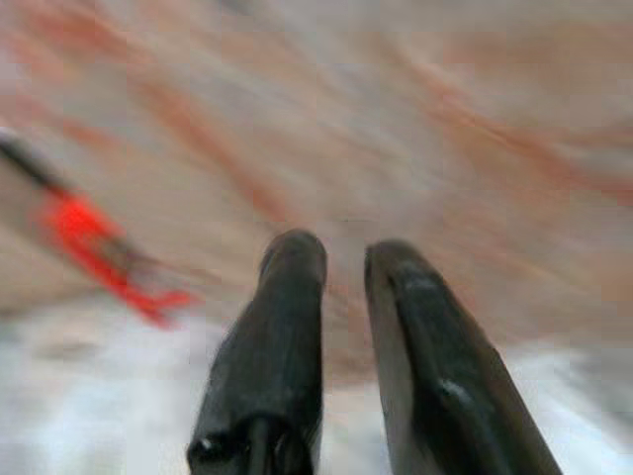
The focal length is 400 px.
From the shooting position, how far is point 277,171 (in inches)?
12.20

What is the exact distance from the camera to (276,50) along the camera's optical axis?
9.39 inches

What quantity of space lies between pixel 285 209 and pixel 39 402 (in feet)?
2.710

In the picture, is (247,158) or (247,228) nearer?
(247,158)

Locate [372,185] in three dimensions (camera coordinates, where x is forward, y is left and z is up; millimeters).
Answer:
(318, -46, 38)

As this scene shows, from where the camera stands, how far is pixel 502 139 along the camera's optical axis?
0.932 feet

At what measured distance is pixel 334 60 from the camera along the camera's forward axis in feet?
0.798

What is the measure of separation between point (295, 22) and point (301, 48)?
0.051ft

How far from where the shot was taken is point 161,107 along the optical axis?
26.8 centimetres

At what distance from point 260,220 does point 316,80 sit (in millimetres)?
137

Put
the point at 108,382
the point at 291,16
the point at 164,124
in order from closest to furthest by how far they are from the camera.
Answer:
the point at 291,16 → the point at 164,124 → the point at 108,382

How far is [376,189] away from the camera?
320 millimetres

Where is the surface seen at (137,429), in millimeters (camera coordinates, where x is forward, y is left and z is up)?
(786, 348, -386)

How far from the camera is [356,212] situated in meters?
0.339

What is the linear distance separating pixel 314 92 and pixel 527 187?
0.619ft

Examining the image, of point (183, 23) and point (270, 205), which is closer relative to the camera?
point (183, 23)

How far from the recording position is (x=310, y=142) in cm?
28.8

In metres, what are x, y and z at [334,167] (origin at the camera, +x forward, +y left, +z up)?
(0.305, -0.015, 0.050)

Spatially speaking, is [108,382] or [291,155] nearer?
[291,155]

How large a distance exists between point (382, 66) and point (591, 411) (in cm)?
88.6

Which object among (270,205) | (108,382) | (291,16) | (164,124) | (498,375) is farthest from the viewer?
(108,382)

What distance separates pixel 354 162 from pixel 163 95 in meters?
0.140

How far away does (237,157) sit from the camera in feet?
0.984
